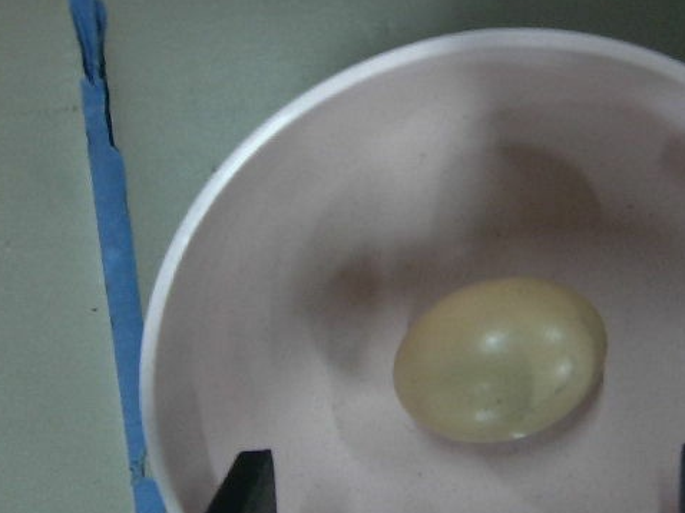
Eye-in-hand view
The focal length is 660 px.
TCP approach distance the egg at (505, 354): 1.1 centimetres.
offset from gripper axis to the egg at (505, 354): Right 0.9 centimetres, up 2.4 centimetres.
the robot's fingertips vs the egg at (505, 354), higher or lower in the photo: Lower.
